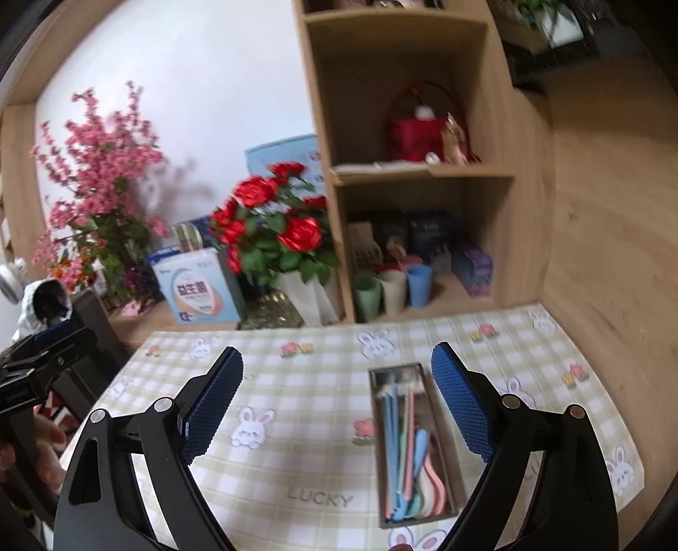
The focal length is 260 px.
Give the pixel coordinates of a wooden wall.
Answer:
[614, 254]

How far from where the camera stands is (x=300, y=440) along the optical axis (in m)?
0.37

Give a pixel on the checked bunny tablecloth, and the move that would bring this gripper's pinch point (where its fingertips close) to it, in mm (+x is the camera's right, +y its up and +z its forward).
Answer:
[295,457], offset (-62, -241, 215)

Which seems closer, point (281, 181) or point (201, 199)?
point (281, 181)

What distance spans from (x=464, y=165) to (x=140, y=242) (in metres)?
1.28

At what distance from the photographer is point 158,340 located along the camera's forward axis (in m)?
0.70

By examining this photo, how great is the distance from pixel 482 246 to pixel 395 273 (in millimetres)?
298

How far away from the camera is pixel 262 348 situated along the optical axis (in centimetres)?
61.4

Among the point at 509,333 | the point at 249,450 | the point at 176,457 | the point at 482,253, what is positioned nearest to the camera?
the point at 176,457

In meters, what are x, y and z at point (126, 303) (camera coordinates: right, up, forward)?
(-1.062, -0.110, 1.029)

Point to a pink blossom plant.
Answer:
(101,190)

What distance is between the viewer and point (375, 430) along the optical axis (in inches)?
13.33

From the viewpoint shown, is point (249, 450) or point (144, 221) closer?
point (249, 450)

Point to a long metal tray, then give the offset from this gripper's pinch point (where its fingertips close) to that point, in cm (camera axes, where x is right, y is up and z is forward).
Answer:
[382, 457], offset (6.5, -20.8, 17.1)

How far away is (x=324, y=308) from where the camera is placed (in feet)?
2.17

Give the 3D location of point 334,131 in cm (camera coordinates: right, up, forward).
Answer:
(0.0, 47.3, 73.2)

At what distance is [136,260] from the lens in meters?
0.97

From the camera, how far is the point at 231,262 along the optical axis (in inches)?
23.43

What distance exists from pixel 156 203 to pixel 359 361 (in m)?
1.05

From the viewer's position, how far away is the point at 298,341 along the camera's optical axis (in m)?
0.62

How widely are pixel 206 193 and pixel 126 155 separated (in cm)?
36.8
